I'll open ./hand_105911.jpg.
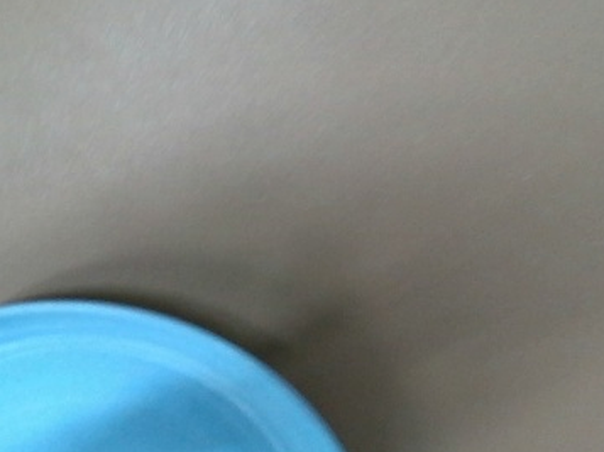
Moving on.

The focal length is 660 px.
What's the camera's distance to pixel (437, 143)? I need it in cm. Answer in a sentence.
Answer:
Pixel (437, 143) is at a depth of 22.1cm.
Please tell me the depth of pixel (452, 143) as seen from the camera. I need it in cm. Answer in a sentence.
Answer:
In camera coordinates, pixel (452, 143) has a depth of 22.2cm.
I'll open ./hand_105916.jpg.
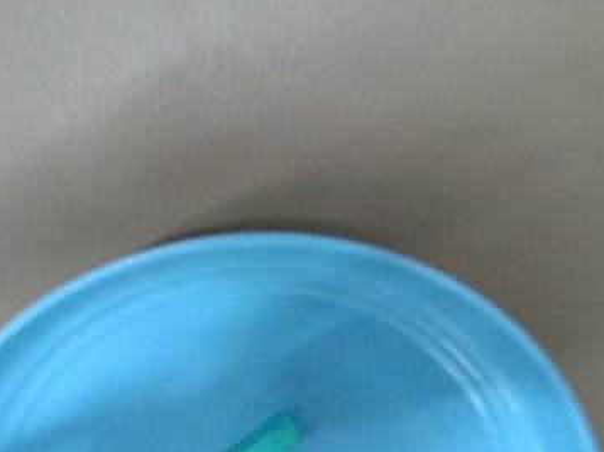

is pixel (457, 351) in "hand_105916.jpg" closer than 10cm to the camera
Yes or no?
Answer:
no
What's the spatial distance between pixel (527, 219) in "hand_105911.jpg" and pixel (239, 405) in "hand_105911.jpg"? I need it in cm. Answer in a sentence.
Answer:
The Euclidean distance from pixel (527, 219) in "hand_105911.jpg" to pixel (239, 405) in "hand_105911.jpg" measures 11.5cm.
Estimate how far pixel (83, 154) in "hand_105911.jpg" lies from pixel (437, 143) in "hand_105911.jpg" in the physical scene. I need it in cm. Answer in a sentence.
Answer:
Taking depth into account, pixel (437, 143) in "hand_105911.jpg" and pixel (83, 154) in "hand_105911.jpg" are 11.5cm apart.
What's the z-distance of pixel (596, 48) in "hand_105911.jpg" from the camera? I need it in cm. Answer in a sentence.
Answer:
Looking through the camera, pixel (596, 48) in "hand_105911.jpg" is about 22.4cm away.
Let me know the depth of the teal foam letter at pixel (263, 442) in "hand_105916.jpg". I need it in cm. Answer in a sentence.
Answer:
The range from the camera to the teal foam letter at pixel (263, 442) in "hand_105916.jpg" is 18.3cm.
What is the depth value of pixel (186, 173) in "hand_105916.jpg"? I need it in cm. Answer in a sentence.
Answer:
The distance from the camera to pixel (186, 173) in "hand_105916.jpg" comes out to 17.8cm.
